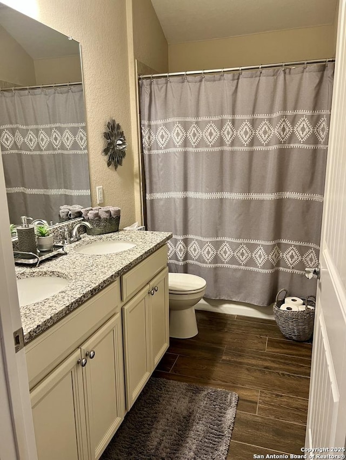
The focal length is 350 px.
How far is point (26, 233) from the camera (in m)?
1.683
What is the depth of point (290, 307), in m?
2.582
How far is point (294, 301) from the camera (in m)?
2.643
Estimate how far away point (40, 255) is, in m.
1.676
